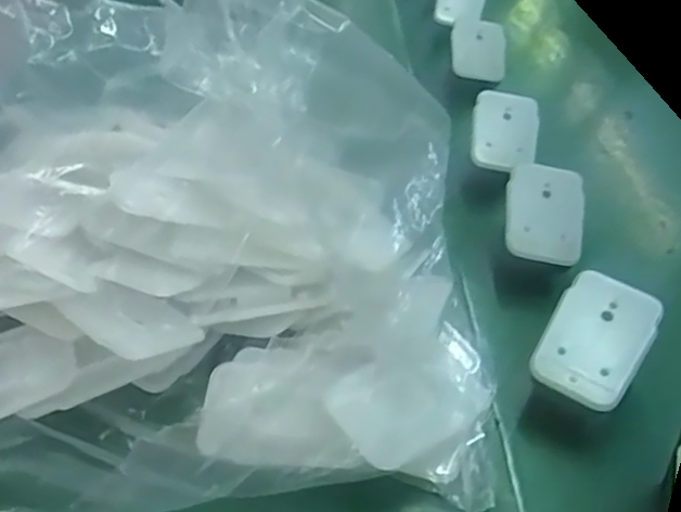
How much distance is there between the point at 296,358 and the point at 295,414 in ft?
0.095

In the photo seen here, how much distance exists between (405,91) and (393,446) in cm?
14.6

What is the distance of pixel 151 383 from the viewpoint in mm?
318

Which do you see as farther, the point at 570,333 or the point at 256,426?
the point at 570,333

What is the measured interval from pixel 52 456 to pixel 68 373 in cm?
3.6

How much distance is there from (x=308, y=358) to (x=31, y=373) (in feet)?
0.378

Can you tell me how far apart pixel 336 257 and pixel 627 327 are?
0.136m

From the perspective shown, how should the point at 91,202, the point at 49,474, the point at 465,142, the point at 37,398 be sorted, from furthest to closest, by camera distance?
the point at 465,142, the point at 91,202, the point at 37,398, the point at 49,474

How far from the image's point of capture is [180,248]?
33.2 centimetres

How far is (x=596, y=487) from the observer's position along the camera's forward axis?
30.5 centimetres

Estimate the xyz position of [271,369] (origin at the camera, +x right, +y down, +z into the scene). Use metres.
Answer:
(-0.030, 0.049, 0.312)

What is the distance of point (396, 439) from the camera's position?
28.6 cm

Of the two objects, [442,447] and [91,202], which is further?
[91,202]

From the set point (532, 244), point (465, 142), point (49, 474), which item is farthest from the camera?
point (465, 142)

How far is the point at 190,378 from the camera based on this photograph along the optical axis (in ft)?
1.055

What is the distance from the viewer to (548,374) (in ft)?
1.061

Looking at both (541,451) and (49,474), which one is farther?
(541,451)

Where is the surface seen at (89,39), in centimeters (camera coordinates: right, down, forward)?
(-9.4, -8.1, 27.4)

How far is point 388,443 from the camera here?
0.936ft

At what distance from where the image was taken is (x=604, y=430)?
32.5 cm

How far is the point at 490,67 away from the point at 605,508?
396 mm

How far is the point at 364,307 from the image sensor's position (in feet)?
1.025

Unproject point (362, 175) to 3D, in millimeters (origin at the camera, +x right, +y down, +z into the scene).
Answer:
(11, -40, 364)
